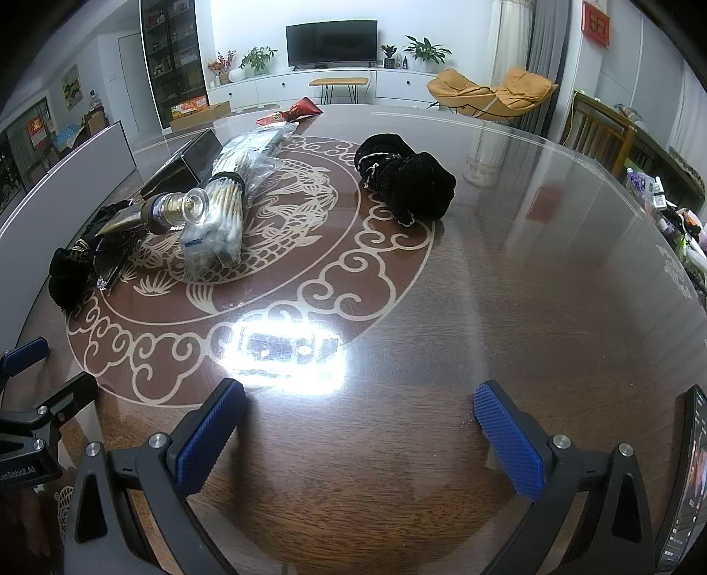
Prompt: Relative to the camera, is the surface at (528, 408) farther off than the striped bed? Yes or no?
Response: can't see any striped bed

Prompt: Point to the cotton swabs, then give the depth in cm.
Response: (221, 226), 14.3 cm

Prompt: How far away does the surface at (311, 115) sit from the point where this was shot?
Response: 36.9 cm

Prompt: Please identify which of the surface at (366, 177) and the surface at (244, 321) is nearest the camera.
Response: the surface at (244, 321)

